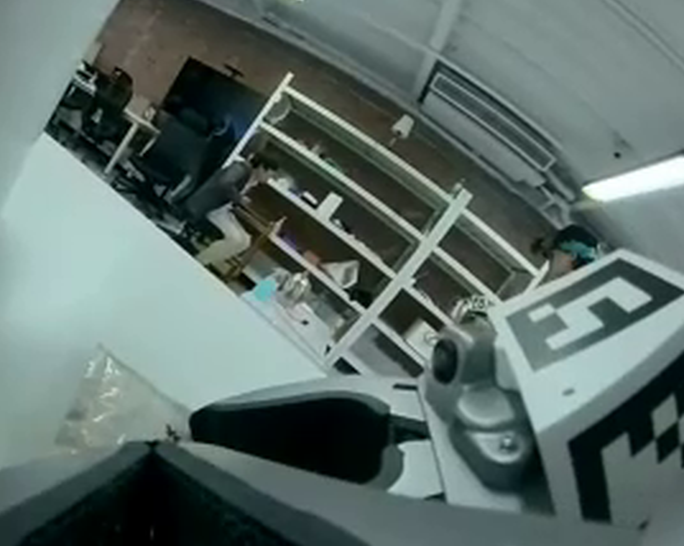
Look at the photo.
<question>What's the depth to the point at (440, 287) in feet?</question>
<answer>~14 ft</answer>
<question>Tell which is farther away: the point at (121, 248) or the point at (368, 156).</question>
<answer>the point at (368, 156)</answer>
<question>Of the point at (399, 146) and the point at (185, 279), is the latter farther from the camera? Reply YES or NO.</question>
<answer>NO</answer>
<question>Range to the point at (327, 304) in feet?</question>
<answer>~14 ft</answer>
<question>So how far away from us is the point at (386, 332) in this picture in feet?</question>
<answer>~13 ft</answer>
<question>Roughly how far is the point at (327, 304) from the point at (399, 146) in the actual scene in feet?</question>
<answer>~6 ft</answer>
